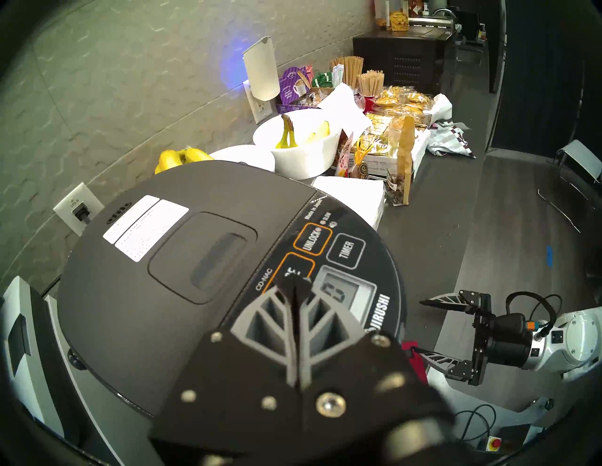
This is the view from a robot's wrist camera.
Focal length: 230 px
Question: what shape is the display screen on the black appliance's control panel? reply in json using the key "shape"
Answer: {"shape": "rectangular"}

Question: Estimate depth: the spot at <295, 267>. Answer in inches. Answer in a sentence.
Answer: I'd say 5.1 inches.

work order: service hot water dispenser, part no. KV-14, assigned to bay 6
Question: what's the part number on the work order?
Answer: part no. KV-14

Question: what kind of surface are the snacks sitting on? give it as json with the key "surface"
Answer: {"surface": "countertop"}

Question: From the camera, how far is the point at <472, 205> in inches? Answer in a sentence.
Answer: I'd estimate 21.4 inches.

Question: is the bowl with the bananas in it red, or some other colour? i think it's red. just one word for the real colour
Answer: white

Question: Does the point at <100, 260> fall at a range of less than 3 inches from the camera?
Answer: nope

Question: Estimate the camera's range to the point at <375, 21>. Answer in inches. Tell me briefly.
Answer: Somewhere near 37.6 inches.

